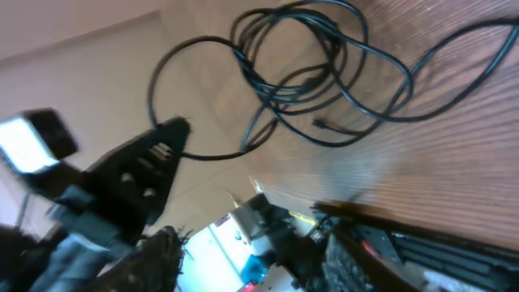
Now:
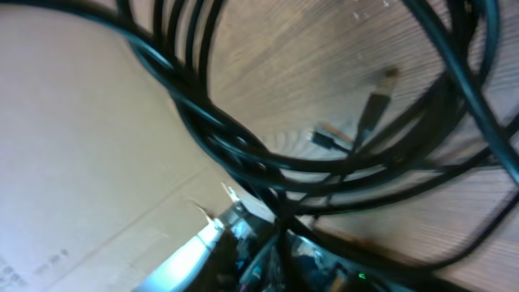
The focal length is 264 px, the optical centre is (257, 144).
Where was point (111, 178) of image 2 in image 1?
hidden
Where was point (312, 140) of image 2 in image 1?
[313, 125]
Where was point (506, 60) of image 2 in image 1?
[382, 75]
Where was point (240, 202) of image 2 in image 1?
[262, 194]
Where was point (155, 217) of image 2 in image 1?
[194, 195]
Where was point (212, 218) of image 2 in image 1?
[238, 204]
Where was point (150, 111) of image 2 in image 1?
[200, 111]
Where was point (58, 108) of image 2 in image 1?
[136, 101]
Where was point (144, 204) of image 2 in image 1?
[187, 183]
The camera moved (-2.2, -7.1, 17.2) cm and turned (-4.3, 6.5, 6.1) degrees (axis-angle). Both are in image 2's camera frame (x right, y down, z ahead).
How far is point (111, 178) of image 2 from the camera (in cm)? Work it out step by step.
In image 1: hidden, so can't triangulate
Depth ~ 73.2 cm
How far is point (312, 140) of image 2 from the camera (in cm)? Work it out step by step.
In image 1: (313, 125)
Lens distortion: small
With the camera's turn undone = (313, 125) rotated by (4.3, -6.5, -6.1) degrees = (279, 101)
Disparity in y = 101 - 140 = -39 px
Pixels from centre = 101 - 144 = -43 px
Depth = (focal length * move down - pixels from centre * move ahead) / disparity = (264 * (-7.1) - (-43) * 17.2) / (-39) = (-1874.4 - (-739.6)) / (-39) = -1134.8 / (-39) = 29.1 cm
